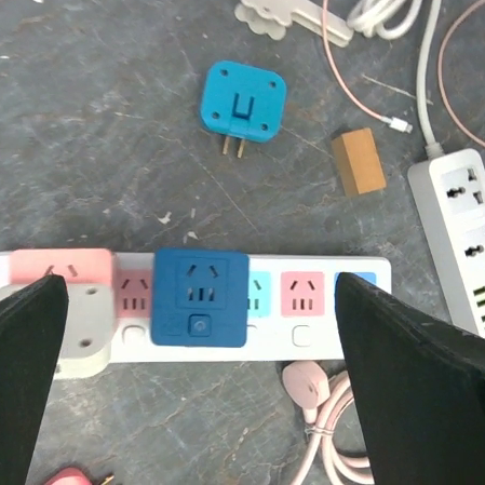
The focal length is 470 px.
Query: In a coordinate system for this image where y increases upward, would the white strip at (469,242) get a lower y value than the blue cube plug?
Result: No
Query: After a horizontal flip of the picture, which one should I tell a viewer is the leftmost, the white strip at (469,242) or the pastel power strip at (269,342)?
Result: The white strip
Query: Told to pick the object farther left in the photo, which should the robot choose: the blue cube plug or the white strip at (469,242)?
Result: The blue cube plug
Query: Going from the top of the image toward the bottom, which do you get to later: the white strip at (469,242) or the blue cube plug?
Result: The blue cube plug
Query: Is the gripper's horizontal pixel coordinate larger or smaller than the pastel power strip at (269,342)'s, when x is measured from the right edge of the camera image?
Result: Larger
